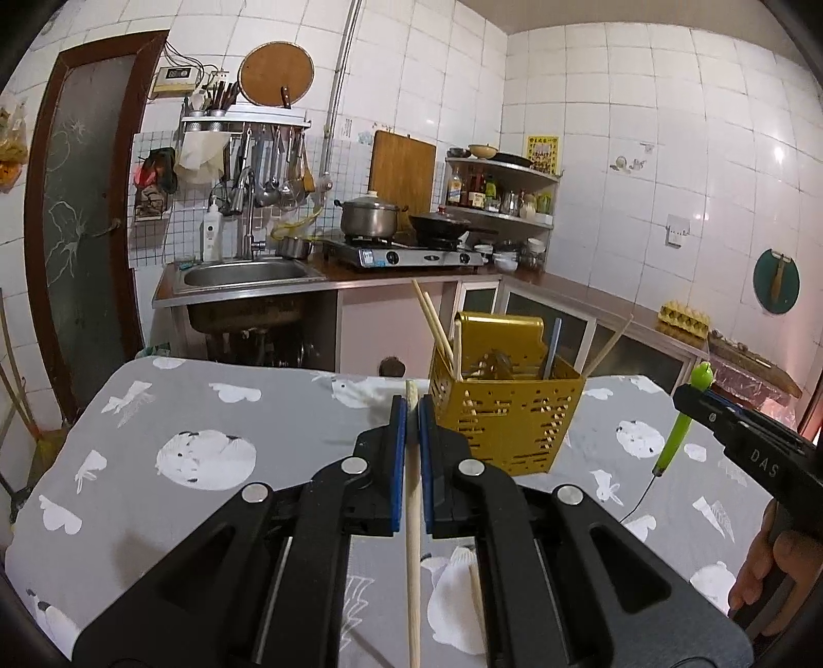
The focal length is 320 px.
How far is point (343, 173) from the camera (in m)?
1.464
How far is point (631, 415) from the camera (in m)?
0.453
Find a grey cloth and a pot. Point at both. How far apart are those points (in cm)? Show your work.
Grey cloth: pixel (178, 400), depth ≈ 33.8 cm
Pot: pixel (370, 217), depth ≈ 124.3 cm
Difference across the image ≈ 56.9 cm
Depth difference = 124.3 - 33.8 = 90.5 cm
Total distance = √(difference across the image² + depth difference²) = √(56.9² + 90.5²) = 106.9 cm
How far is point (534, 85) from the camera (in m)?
1.700
